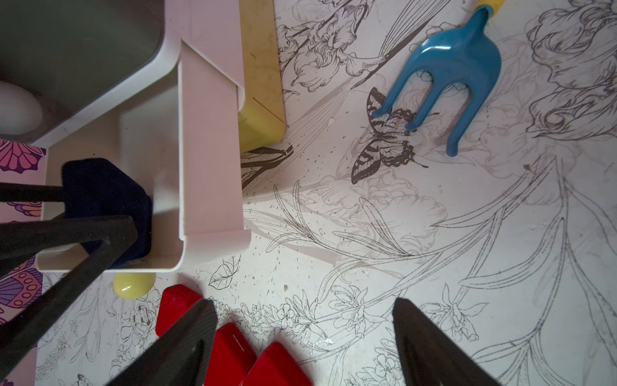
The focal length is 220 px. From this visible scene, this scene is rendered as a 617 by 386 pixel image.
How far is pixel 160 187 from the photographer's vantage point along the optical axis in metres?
0.219

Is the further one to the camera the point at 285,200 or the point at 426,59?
the point at 285,200

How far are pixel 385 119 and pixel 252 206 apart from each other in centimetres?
17.3

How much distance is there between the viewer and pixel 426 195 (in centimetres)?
18.9

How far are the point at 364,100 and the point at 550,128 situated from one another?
0.464ft

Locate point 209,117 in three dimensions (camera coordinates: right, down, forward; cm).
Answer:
(-6.6, -4.7, 15.3)

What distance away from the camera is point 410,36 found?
0.209 m

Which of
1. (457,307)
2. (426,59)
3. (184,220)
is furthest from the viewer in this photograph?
(426,59)

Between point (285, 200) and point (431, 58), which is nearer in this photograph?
point (431, 58)

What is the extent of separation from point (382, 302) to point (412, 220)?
0.240 feet

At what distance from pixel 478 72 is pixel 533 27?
5.0 cm

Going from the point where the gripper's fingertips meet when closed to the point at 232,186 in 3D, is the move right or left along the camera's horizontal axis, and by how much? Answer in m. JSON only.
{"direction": "left", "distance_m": 0.054}

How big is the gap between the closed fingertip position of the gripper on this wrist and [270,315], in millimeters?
167

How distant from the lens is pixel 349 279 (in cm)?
20.8

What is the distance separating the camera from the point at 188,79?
140 mm

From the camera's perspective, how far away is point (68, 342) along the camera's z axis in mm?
409

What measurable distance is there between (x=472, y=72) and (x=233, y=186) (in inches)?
8.33

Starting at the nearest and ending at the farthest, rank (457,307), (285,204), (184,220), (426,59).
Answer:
1. (184,220)
2. (457,307)
3. (426,59)
4. (285,204)

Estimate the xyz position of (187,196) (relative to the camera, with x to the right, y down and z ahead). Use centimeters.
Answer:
(-6.8, 0.4, 12.9)

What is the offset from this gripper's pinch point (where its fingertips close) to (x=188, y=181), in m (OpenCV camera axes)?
(-0.070, -0.055, 0.036)

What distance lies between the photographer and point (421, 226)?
7.40 inches

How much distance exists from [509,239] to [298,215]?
7.00 inches

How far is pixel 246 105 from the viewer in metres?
0.193

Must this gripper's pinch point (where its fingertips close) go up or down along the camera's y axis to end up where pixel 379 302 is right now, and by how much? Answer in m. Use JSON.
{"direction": "down", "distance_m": 0.045}

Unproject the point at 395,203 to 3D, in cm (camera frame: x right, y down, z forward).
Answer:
(8.5, 1.3, 19.8)

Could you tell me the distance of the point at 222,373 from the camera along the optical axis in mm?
227

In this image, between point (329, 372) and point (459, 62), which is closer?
point (459, 62)
